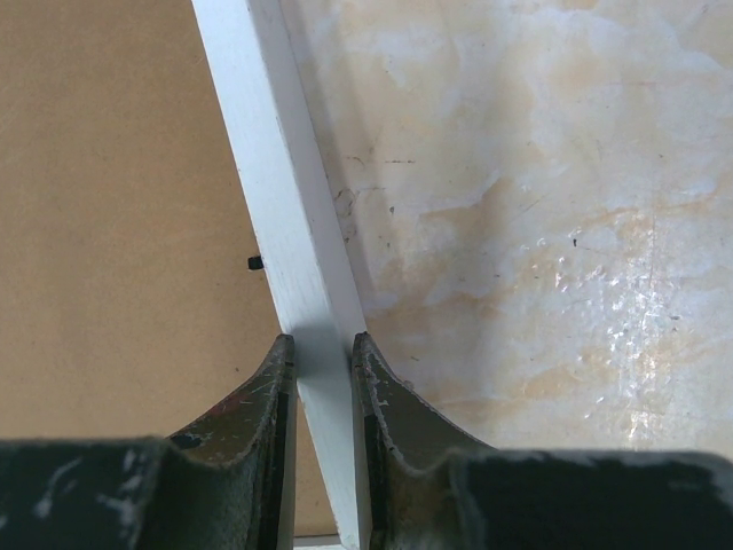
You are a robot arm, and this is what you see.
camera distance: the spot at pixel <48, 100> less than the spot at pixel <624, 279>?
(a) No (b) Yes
(a) No
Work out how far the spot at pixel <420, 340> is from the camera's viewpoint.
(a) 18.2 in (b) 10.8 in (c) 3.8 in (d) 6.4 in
(d) 6.4 in
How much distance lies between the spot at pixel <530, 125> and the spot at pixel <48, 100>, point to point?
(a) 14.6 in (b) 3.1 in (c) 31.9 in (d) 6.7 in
(d) 6.7 in
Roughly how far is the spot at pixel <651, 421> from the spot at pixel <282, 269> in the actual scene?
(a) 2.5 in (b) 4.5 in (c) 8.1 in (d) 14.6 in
(b) 4.5 in
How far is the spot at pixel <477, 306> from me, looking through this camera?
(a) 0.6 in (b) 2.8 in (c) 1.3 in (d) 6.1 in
(d) 6.1 in
